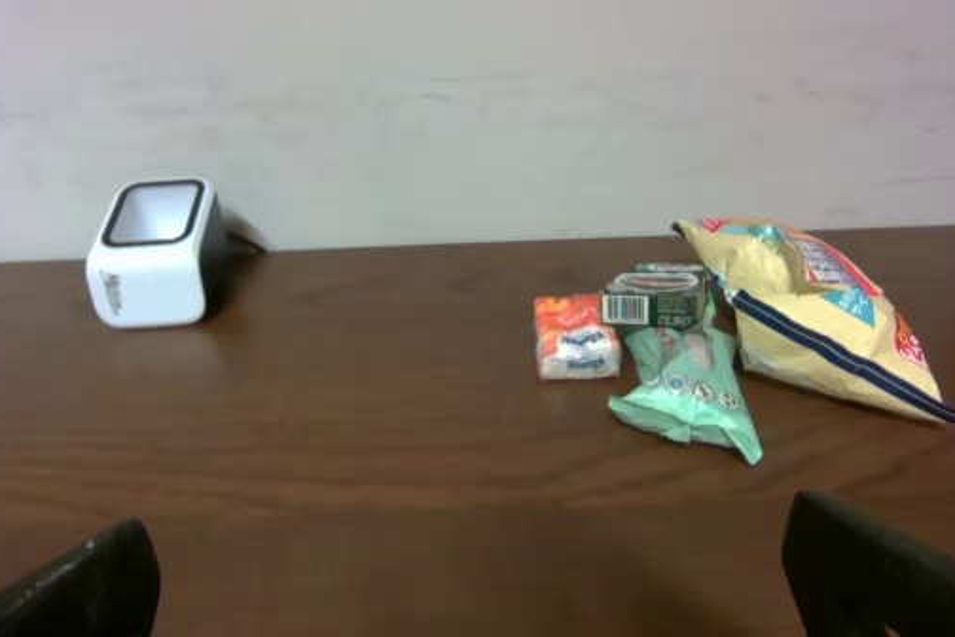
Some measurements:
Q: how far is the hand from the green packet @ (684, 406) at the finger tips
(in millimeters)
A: 274
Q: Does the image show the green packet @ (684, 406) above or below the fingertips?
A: above
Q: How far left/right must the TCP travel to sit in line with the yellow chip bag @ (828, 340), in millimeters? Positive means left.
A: -211
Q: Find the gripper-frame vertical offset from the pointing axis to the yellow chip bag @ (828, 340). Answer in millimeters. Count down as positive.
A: 74
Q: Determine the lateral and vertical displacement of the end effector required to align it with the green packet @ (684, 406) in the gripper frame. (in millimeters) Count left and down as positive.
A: (-125, 103)
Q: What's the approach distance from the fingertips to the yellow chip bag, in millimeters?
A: 246
